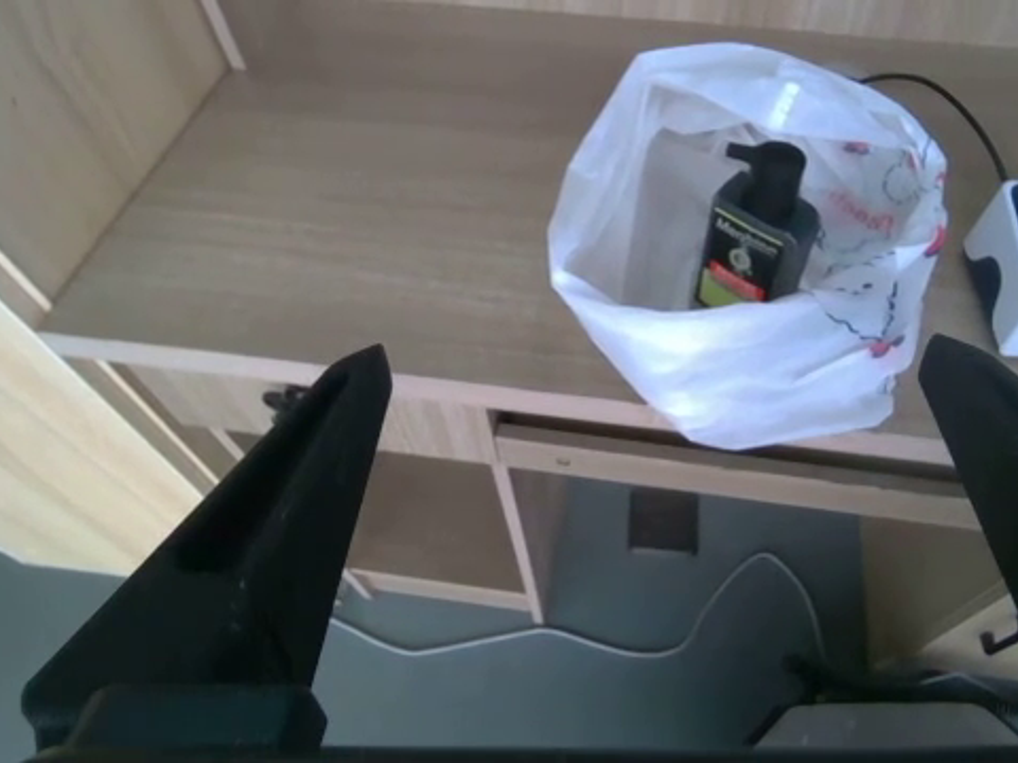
the bag observed depth ... 40 centimeters
the bag real width ... 25 centimeters
the bottle z-depth ... 42 centimeters
